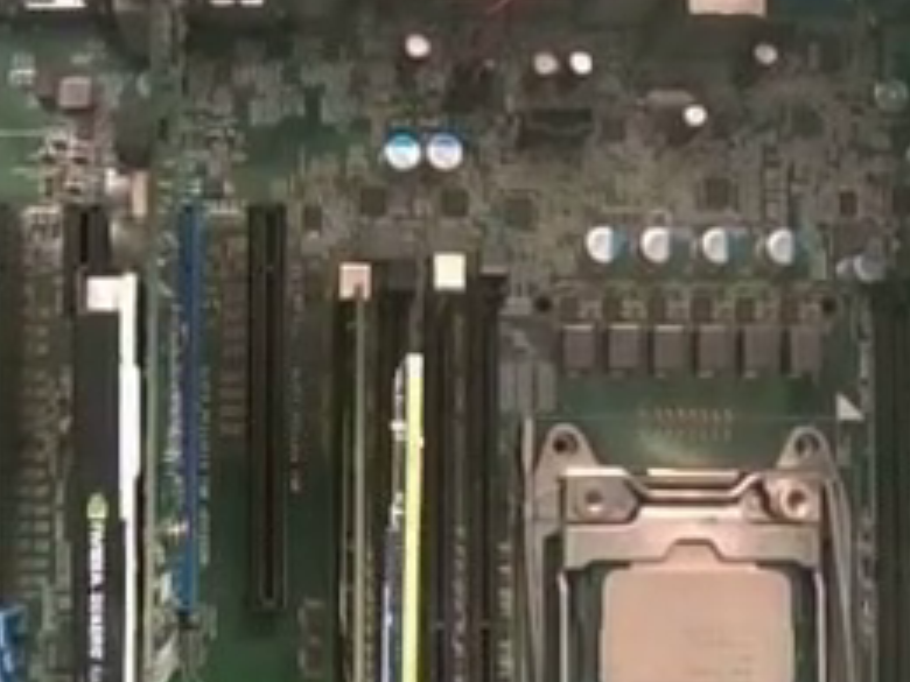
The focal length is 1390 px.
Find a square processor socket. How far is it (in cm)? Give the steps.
Pixel: (698, 627)
Edges: (600, 647), (792, 647)
Size in the image = 792 - 600 = 192 px
Real size ≈ 4.3 cm
Distance from the camera = focal length × real size / size in the image = 1390 × 4.3 / 192 = 31.1 cm
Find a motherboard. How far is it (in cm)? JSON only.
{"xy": [285, 484], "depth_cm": 31.0}
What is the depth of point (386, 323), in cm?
30.7
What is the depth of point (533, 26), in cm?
31.6
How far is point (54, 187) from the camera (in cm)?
31.4
